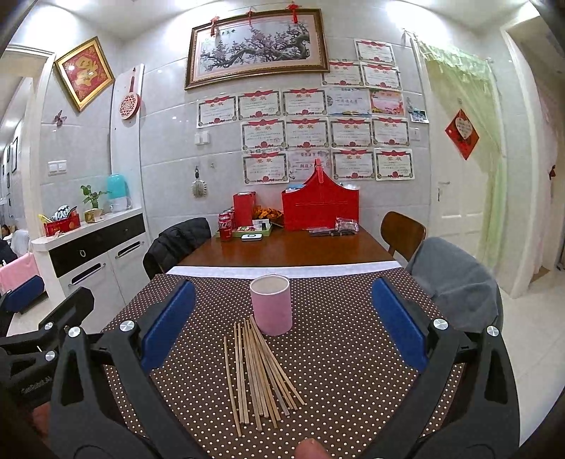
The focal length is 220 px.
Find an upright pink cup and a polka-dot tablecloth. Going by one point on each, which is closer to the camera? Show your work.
Upright pink cup: at (271, 304), depth ≈ 38.5 cm
Polka-dot tablecloth: at (335, 353), depth ≈ 33.8 cm
Comparison: 33.8 < 38.5
Closer to the camera: polka-dot tablecloth
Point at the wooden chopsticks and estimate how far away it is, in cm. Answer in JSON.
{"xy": [259, 370], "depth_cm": 30.1}
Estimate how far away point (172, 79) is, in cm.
118.0
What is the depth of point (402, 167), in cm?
121.9
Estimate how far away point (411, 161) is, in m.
1.205
